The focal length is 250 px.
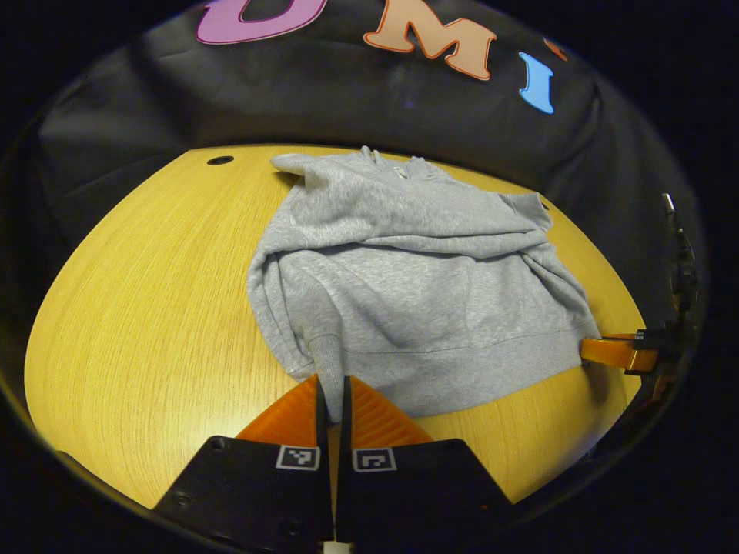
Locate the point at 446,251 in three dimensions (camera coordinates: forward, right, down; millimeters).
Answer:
(234, 77, -29)

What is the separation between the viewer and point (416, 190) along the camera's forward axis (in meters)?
0.304

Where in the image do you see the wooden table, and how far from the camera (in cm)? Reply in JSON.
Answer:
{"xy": [154, 323], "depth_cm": 12.5}

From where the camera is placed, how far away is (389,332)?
0.164m

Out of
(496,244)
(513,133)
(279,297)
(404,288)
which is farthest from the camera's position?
(513,133)

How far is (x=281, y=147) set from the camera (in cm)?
43.9

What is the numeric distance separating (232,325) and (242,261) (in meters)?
0.070

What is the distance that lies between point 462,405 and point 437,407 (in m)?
0.020

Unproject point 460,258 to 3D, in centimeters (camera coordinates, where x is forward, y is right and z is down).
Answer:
(23.6, 9.2, -2.1)

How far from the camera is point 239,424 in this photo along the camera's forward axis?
0.103 m

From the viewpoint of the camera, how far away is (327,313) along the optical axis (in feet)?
0.507

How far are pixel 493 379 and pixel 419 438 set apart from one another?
11.3cm

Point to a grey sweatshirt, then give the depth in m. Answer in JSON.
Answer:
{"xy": [408, 285], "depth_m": 0.204}

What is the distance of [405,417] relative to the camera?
0.301 feet

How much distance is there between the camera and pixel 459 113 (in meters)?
0.423

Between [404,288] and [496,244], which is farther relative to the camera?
[496,244]

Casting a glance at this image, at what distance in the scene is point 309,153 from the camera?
429 millimetres

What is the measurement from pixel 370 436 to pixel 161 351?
146 mm

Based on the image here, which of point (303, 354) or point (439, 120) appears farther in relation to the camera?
point (439, 120)
